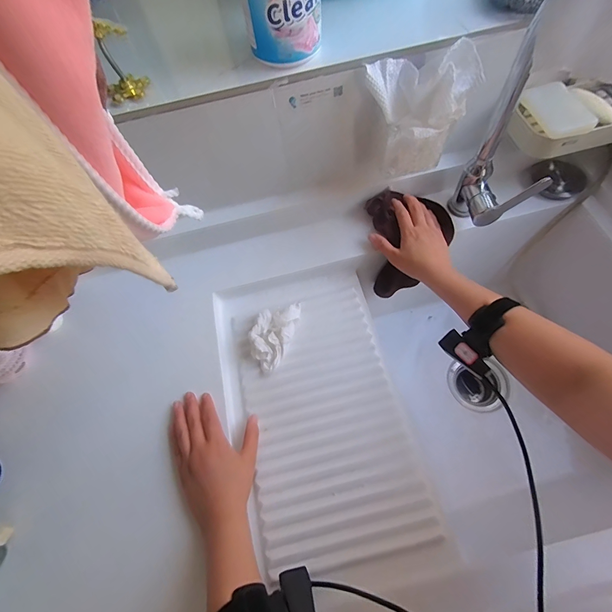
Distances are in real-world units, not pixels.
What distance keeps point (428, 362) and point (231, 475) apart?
1.437ft

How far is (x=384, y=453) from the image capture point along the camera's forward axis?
438mm

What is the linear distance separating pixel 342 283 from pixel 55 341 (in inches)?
18.33

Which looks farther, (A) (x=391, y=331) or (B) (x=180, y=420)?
(A) (x=391, y=331)

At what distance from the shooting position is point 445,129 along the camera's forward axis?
0.44 m

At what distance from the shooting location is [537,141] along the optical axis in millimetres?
466

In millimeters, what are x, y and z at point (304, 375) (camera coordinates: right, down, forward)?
(-3, 99, 491)

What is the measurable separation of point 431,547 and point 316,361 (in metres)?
0.25

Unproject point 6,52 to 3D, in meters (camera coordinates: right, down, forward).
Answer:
(-0.158, -0.134, 0.181)

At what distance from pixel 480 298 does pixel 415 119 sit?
0.25 metres

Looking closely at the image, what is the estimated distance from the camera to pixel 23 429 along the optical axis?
486 mm

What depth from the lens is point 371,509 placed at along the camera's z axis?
0.41m

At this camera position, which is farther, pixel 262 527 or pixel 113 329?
pixel 113 329

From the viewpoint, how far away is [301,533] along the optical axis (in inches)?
15.71

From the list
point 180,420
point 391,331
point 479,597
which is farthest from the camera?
point 391,331

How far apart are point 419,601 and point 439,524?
0.248 ft

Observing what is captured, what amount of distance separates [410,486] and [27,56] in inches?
19.80

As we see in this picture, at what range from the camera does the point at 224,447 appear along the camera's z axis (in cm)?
41.5

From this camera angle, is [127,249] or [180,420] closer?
[127,249]

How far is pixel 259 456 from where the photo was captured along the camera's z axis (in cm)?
44.3

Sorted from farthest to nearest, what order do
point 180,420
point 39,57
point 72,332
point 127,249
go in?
point 72,332
point 180,420
point 39,57
point 127,249

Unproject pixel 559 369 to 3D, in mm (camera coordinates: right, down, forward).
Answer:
(265, 66, 358)

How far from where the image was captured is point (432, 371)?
0.67 metres
